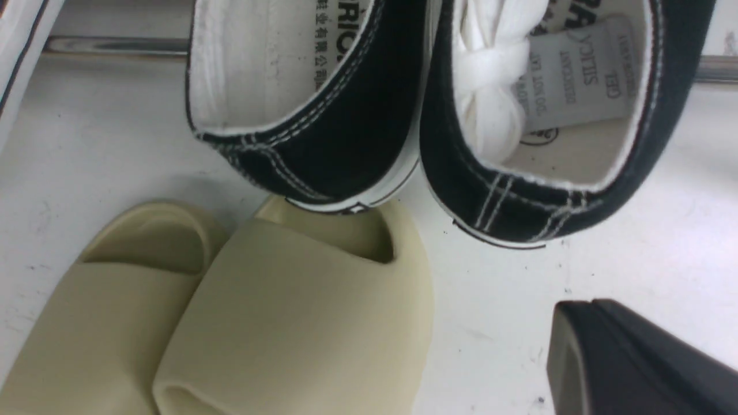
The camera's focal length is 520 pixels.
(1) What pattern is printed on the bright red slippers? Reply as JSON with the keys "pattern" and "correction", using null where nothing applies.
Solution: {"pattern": null, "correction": "The slippers are a plain pale yellowish colour, not bright red, and no printed pattern is visible on them."}
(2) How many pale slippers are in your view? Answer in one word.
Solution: Two
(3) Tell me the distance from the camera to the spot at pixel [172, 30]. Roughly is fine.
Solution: Roughly 35 centimeters
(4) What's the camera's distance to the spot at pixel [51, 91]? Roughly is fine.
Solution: Roughly 37 centimeters
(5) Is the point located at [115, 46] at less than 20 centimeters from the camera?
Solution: Nope
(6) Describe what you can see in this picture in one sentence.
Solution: A pair of dark canvas shoes with white stitching sits above a pair of pale yellowish slippers on a white surface, with a metal bar running behind the shoes and a dark object at the lower right edge.
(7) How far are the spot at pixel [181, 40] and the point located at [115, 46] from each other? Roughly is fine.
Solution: Roughly 5 centimeters
